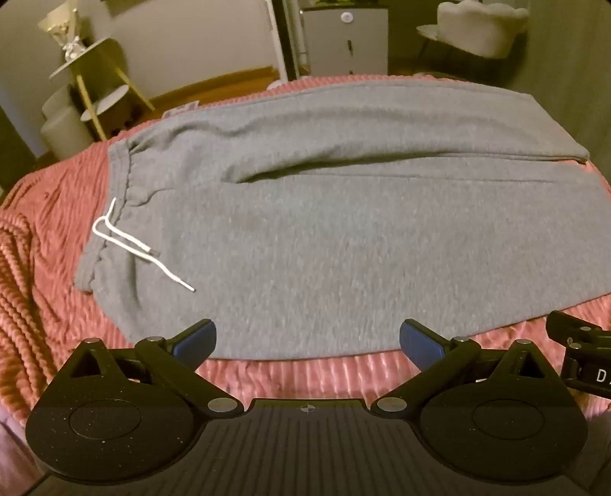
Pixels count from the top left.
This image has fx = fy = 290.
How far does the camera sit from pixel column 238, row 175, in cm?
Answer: 36.4 centimeters.
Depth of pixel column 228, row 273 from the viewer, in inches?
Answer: 12.3 inches.
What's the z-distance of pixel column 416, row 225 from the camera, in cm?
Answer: 32.4 centimeters.
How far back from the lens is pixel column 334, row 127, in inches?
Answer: 16.7 inches.
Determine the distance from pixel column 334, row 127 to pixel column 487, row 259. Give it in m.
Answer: 0.295 meters.
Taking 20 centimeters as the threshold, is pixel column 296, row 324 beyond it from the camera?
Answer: Yes.
